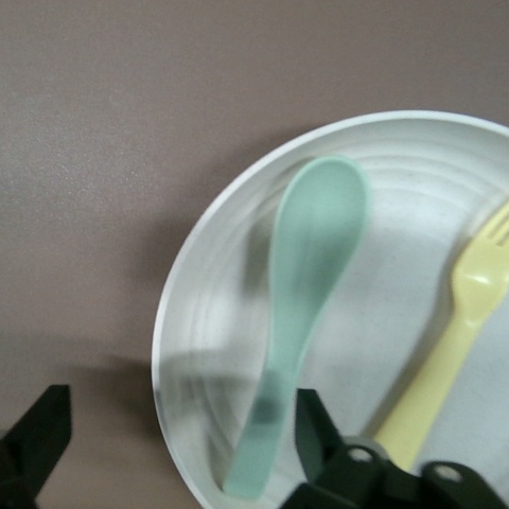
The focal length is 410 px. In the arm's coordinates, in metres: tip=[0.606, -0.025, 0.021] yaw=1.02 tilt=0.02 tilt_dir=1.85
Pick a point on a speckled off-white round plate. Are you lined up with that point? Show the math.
Speckled off-white round plate: pixel (440, 170)
Going straight down, the gripper lands at: (185, 396)
Offset right in the image ≈ 0.113 m
Offset up in the image ≈ 0.097 m
Image right, in the arm's axes = (cos(yaw), sin(yaw)) = (cos(1.02), sin(1.02)) = (0.523, 0.852)
Image up, in the arm's axes = (-sin(yaw), cos(yaw)) = (-0.852, 0.523)
Move = offset right * image right + offset up * image up = 0.113 * (0.523, 0.852) + 0.097 * (-0.852, 0.523) = (-0.024, 0.147) m
New position = tip + move = (0.606, -0.025) + (-0.024, 0.147) = (0.582, 0.122) m
Distance to move = sqrt((-0.024)^2 + 0.147^2) = 0.149 m
Lined up (within 0.02 m)? 0.149 >= 0.02, so no
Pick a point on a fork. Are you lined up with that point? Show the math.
Fork: pixel (489, 262)
Going straight down, the gripper lands at: (185, 396)
Offset right in the image ≈ 0.134 m
Offset up in the image ≈ 0.057 m
Image right, in the arm's axes = (cos(yaw), sin(yaw)) = (cos(1.02), sin(1.02)) = (0.523, 0.852)
Image up, in the arm's axes = (-sin(yaw), cos(yaw)) = (-0.852, 0.523)
Move = offset right * image right + offset up * image up = 0.134 * (0.523, 0.852) + 0.057 * (-0.852, 0.523) = (0.022, 0.144) m
New position = tip + move = (0.606, -0.025) + (0.022, 0.144) = (0.628, 0.119) m
Distance to move = sqrt(0.022^2 + 0.144^2) = 0.146 m
Lined up (within 0.02 m)? 0.146 >= 0.02, so no
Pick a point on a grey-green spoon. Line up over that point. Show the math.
Grey-green spoon: pixel (325, 206)
Going straight down, the gripper lands at: (185, 396)
Offset right in the image ≈ 0.060 m
Offset up in the image ≈ 0.082 m
Image right, in the arm's axes = (cos(yaw), sin(yaw)) = (cos(1.02), sin(1.02)) = (0.523, 0.852)
Image up, in the arm's axes = (-sin(yaw), cos(yaw)) = (-0.852, 0.523)
Move = offset right * image right + offset up * image up = 0.060 * (0.523, 0.852) + 0.082 * (-0.852, 0.523) = (-0.038, 0.094) m
New position = tip + move = (0.606, -0.025) + (-0.038, 0.094) = (0.568, 0.069) m
Distance to move = sqrt((-0.038)^2 + 0.094^2) = 0.101 m
Lined up already (within 0.02 m)? 0.101 >= 0.02, so no
